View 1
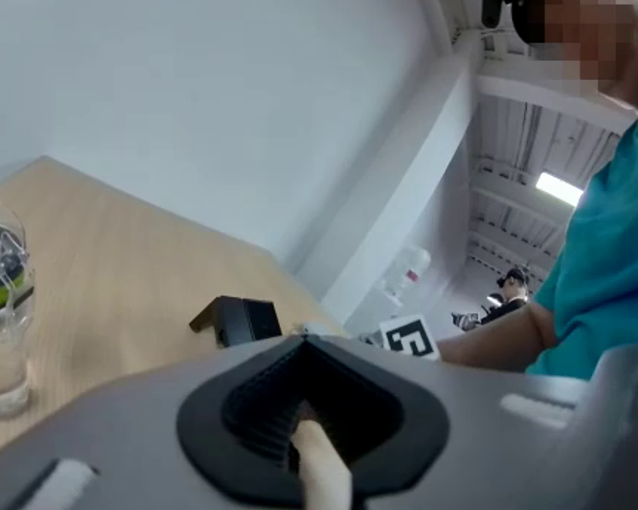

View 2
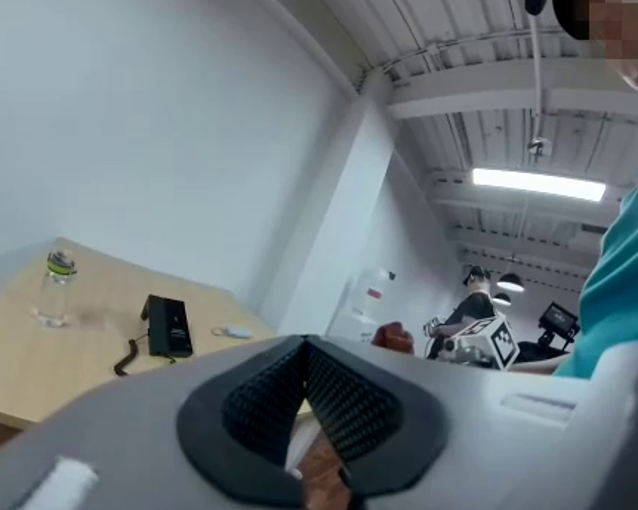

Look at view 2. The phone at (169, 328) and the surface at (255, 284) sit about 38 inches from each other.
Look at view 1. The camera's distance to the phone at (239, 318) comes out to 12 inches.
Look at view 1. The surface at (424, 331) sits 11 inches from the camera.
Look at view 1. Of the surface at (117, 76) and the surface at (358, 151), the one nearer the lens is the surface at (117, 76).
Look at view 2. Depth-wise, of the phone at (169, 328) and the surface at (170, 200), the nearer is the phone at (169, 328).
